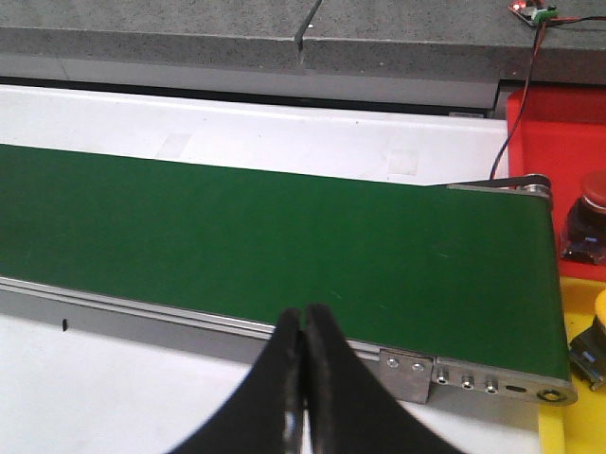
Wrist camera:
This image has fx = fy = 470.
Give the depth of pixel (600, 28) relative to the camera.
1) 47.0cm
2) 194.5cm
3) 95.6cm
1

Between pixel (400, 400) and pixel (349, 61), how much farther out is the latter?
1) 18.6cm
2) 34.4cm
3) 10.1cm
1

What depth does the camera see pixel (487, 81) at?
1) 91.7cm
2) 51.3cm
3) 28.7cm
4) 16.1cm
2

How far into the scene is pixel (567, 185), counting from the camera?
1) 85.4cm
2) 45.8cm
2

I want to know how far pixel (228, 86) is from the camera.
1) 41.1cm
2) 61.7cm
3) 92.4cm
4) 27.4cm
2

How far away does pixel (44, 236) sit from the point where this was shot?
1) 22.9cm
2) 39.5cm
2

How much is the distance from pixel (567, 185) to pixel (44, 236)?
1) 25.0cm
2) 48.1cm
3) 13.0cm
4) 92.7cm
2

